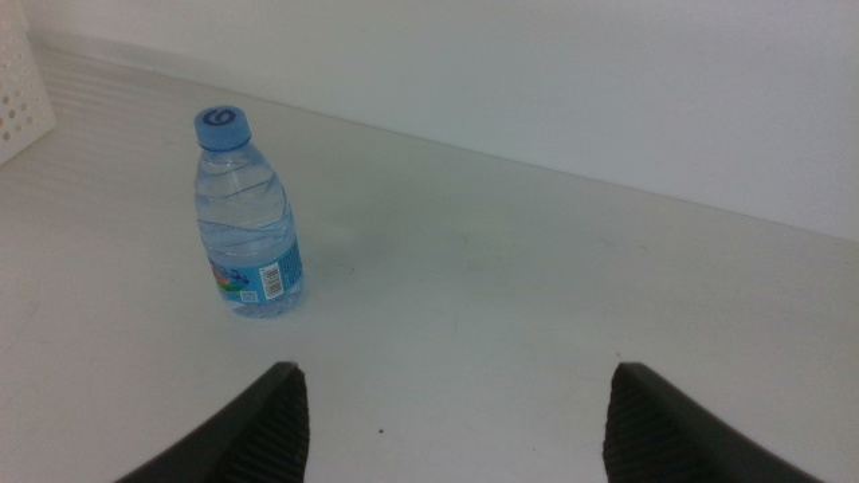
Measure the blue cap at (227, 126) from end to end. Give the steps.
Physical size ≈ 3.0 cm
Endpoints: (198, 133), (248, 122)
Size in the image = √((248 - 198)² + (133 - 122)²) = 51 px
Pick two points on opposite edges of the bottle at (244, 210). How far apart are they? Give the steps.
Physical size ≈ 6.1 cm
Endpoints: (197, 223), (287, 200)
Size in the image = √((287 - 197)² + (223 - 200)²) = 93 px
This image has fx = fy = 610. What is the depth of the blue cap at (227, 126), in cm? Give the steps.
Depth = focal length × physical size / size in the image = 610 × 3.0 / 51 = 35.9 cm
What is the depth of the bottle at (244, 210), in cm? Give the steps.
Depth = focal length × physical size / size in the image = 610 × 6.1 / 93 = 40.0 cm
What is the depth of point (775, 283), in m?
0.523
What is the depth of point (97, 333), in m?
0.463
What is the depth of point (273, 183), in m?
0.416
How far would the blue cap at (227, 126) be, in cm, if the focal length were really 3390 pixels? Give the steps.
Depth = focal length × physical size / size in the image = 3390 × 3.0 / 51 = 199.4 cm
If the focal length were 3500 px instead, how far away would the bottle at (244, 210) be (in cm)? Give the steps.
Depth = focal length × physical size / size in the image = 3500 × 6.1 / 93 = 229.6 cm
